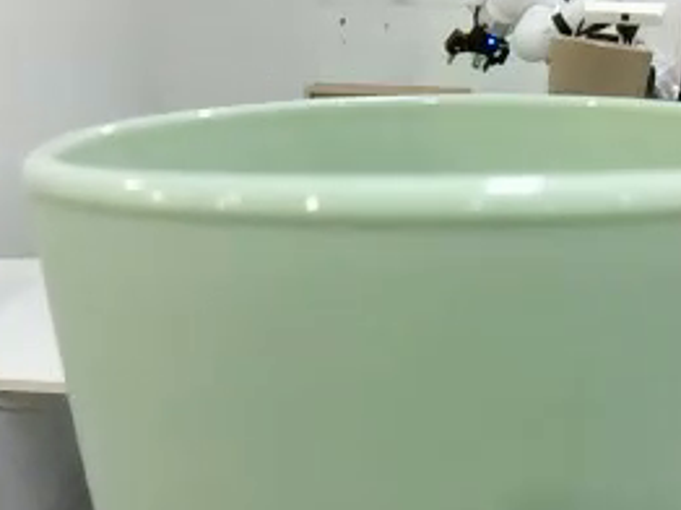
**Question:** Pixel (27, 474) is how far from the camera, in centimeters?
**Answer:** 239.8

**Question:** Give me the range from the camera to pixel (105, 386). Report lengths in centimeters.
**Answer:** 6.9

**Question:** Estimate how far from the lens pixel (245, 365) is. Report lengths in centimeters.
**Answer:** 6.0

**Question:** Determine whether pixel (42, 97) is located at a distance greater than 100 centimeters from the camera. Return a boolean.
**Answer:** true

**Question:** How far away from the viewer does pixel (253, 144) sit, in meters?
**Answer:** 0.115

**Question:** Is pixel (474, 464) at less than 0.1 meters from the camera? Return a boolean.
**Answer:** true

